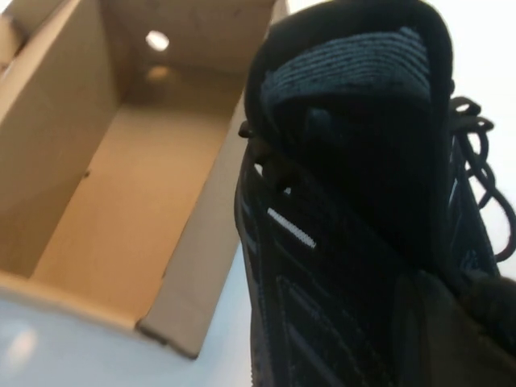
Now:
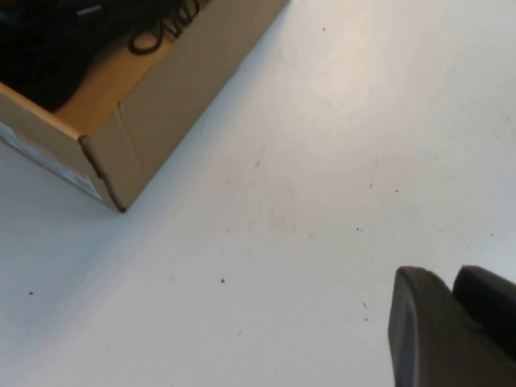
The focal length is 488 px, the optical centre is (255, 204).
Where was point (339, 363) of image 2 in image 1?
out of view
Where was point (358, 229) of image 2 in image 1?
hidden
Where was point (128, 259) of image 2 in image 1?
out of view
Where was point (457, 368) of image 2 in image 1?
on the gripper
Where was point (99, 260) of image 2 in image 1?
out of view
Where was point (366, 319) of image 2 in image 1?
hidden
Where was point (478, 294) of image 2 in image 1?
on the gripper
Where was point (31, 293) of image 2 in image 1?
out of view
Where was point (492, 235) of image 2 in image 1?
out of view
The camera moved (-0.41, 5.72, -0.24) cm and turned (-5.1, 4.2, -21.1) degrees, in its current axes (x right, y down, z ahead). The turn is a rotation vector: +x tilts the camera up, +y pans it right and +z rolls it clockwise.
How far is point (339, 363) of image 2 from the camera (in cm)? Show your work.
In image 1: out of view, so can't triangulate
Estimated depth ≈ 39.3 cm
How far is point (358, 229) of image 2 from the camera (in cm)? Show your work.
In image 1: hidden, so can't triangulate
Estimated depth ≈ 44.0 cm
